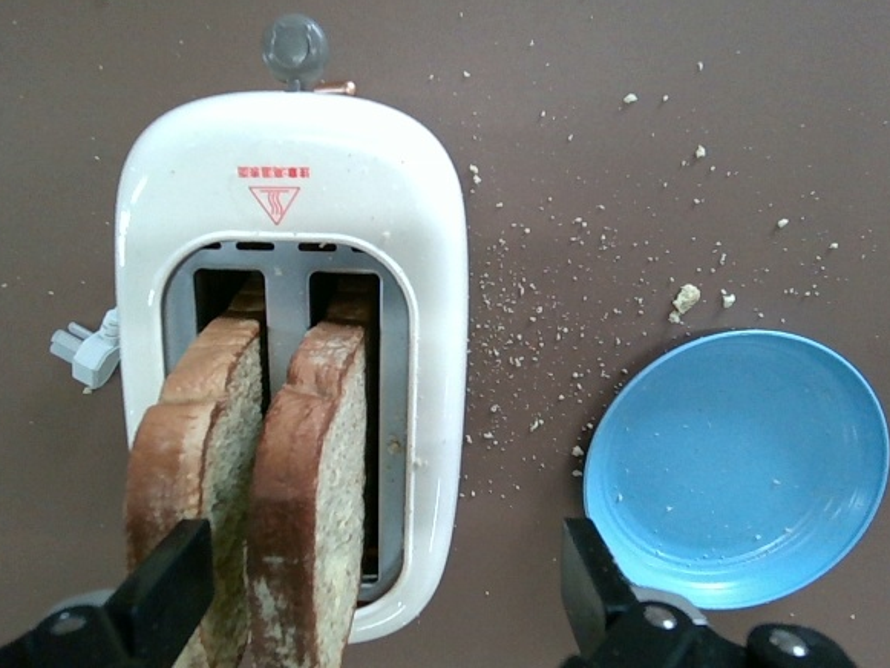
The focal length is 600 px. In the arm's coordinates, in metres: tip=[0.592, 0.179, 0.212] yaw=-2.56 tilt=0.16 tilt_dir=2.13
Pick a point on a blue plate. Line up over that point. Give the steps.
Blue plate: at (736, 469)
Spot straight below the gripper: (398, 433)
Gap right in the picture ≈ 0.217 m
Gap up in the picture ≈ -0.108 m
Picture right, in the arm's axes = (cos(yaw), sin(yaw)) = (cos(-2.56), sin(-2.56)) = (-0.836, -0.549)
Picture up, in the arm's axes = (-sin(yaw), cos(yaw)) = (0.549, -0.836)
Move = gap right · picture right + gap up · picture up = 0.217 · (-0.836, -0.549) + (-0.108) · (0.549, -0.836) = (-0.241, -0.029) m
New position = tip + move = (0.592, 0.179) + (-0.241, -0.029) = (0.351, 0.150) m
Length of the move = √((-0.241)² + (-0.029)²) = 0.243 m
Already lined up (within 0.02 m)? 0.243 ≥ 0.02, so no
